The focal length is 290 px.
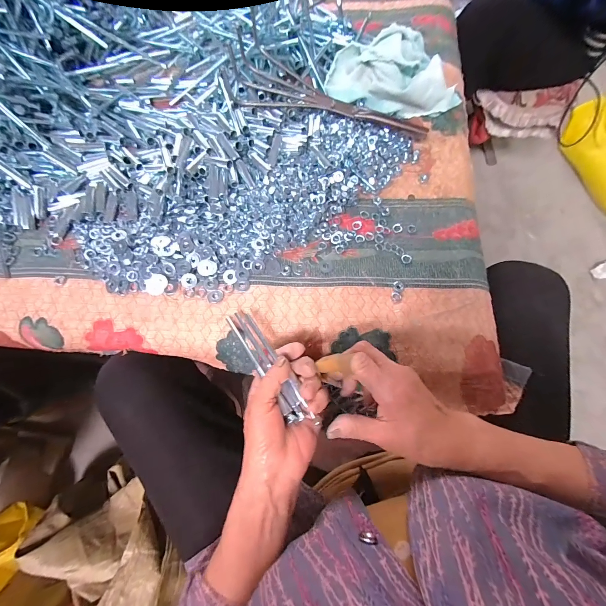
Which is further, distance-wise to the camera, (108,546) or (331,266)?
(108,546)

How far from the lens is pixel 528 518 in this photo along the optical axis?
0.213 meters

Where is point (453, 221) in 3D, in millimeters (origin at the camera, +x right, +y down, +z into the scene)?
(212, -115, 404)

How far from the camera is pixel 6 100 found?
0.394 metres

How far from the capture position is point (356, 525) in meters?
0.245

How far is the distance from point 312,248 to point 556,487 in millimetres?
348

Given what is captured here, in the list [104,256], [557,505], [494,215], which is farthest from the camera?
[494,215]

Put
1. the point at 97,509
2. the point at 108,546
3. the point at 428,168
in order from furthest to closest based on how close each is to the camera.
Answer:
the point at 97,509
the point at 108,546
the point at 428,168

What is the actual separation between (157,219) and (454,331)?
1.357ft

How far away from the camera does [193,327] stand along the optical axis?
351 mm

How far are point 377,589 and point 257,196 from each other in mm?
394

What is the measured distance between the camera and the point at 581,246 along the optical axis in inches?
38.13

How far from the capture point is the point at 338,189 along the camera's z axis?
40.7cm

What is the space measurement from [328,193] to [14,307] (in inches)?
16.90

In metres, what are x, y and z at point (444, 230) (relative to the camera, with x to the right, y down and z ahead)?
(0.197, -0.101, 0.398)

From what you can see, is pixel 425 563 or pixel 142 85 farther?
pixel 142 85

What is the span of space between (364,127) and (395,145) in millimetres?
55

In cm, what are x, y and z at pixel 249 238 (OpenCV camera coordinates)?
(-7.1, -8.5, 38.0)

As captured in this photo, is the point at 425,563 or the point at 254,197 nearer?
the point at 425,563

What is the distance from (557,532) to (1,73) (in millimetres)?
779

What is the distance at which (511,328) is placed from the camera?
17.50 inches

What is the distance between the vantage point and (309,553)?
0.237 meters

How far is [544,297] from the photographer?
1.364ft
